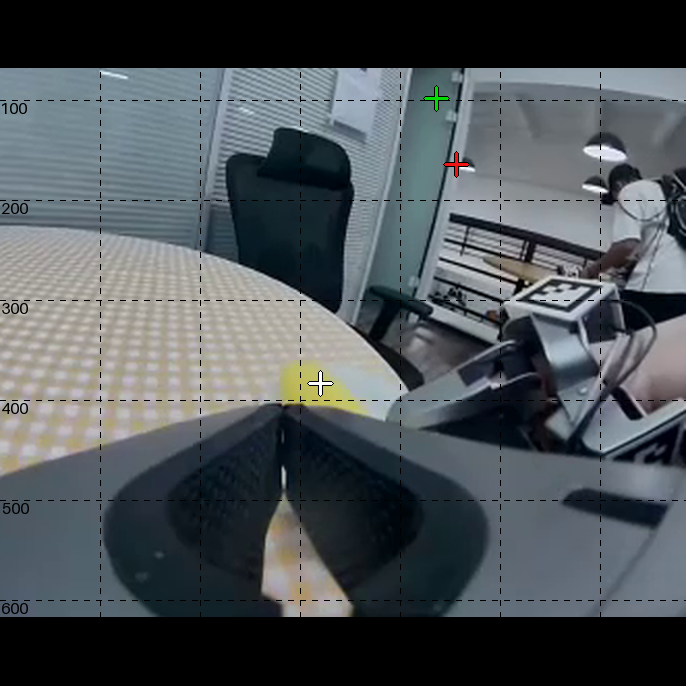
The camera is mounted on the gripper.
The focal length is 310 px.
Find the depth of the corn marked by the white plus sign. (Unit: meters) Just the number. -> 0.255
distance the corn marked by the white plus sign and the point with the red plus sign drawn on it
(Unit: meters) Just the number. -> 2.574
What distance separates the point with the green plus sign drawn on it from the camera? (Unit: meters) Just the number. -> 1.956
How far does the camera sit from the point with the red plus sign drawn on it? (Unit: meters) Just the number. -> 2.205
